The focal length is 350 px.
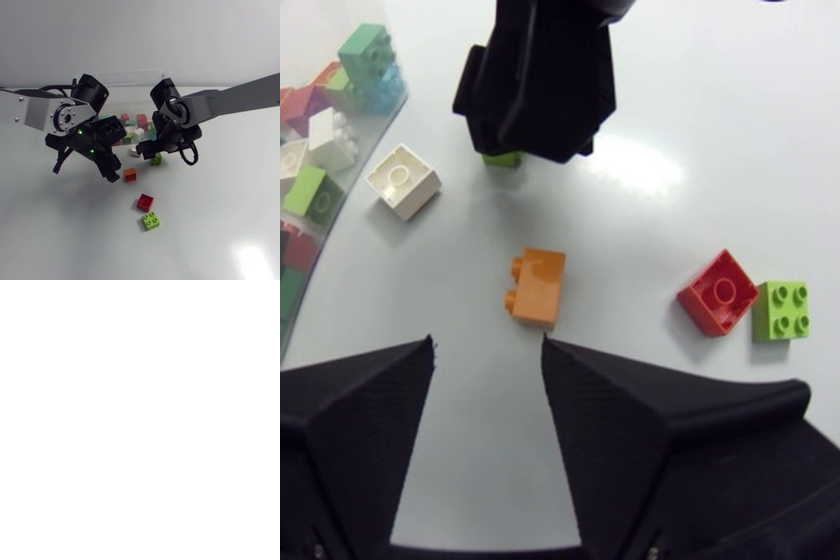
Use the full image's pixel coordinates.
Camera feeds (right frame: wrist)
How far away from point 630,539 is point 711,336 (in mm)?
141

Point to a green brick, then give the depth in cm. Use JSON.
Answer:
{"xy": [781, 313], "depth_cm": 16.7}

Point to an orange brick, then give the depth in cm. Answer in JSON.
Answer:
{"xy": [536, 288], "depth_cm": 15.9}

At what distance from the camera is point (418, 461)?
0.531ft

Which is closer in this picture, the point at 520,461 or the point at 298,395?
the point at 298,395

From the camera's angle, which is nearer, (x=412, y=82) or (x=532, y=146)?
(x=532, y=146)

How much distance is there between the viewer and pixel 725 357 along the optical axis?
0.591ft

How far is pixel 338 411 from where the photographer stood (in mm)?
43

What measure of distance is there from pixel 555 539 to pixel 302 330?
0.638ft

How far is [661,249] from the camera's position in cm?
19.3

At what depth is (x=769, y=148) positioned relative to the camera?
213mm

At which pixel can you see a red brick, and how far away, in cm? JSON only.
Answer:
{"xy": [719, 293], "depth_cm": 17.4}

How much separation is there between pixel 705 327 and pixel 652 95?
0.517 feet

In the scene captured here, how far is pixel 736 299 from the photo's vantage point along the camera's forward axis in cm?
17.6

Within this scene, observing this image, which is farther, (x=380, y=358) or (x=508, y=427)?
(x=508, y=427)

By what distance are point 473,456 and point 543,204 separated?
0.143m

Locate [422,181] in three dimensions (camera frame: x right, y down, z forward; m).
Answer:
(-0.074, -0.054, 0.175)

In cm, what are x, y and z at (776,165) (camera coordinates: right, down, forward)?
(16.1, -7.5, 21.0)

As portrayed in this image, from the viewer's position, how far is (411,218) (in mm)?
193

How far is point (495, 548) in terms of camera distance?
5.96 inches
